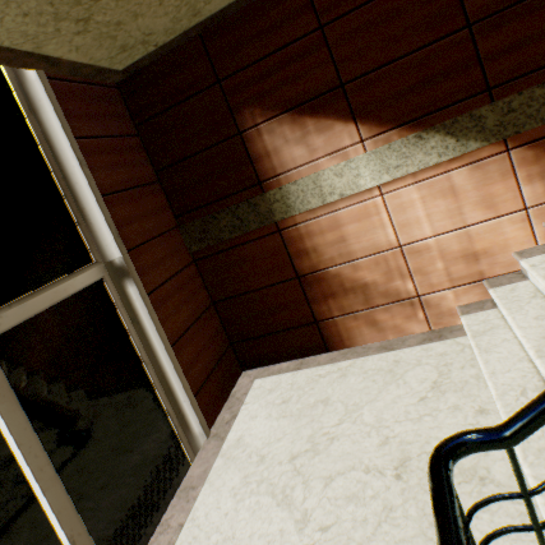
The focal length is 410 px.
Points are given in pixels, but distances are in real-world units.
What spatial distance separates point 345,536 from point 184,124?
3.45m

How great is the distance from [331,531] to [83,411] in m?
1.71

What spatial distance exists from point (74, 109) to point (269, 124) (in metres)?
1.68

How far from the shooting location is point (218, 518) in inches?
109

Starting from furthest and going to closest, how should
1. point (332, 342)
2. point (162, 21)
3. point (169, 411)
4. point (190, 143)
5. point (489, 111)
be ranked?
1. point (332, 342)
2. point (190, 143)
3. point (169, 411)
4. point (489, 111)
5. point (162, 21)

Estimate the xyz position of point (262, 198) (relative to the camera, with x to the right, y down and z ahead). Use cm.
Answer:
(-11, -72, 387)

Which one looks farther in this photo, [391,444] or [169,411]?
[169,411]

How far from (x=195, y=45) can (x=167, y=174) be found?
1242 mm

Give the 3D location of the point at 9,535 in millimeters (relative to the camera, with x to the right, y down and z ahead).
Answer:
(-1377, 1361, 2167)

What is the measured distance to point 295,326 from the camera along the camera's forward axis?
428 cm

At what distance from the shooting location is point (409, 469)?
2574 mm

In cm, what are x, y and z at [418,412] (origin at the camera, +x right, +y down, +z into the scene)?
(100, 96, 299)

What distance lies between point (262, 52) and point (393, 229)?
195cm

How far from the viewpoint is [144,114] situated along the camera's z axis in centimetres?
389

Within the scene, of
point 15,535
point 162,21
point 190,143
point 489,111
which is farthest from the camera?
point 190,143

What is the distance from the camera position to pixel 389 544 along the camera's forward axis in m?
2.19

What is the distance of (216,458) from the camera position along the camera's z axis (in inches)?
132

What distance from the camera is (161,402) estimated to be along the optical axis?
3.52m

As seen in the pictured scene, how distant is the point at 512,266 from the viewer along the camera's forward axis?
3590mm

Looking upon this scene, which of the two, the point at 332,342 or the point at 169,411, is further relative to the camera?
the point at 332,342

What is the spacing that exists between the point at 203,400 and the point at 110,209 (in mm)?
1885

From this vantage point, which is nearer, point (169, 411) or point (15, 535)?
point (15, 535)

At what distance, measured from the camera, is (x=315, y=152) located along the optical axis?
364cm
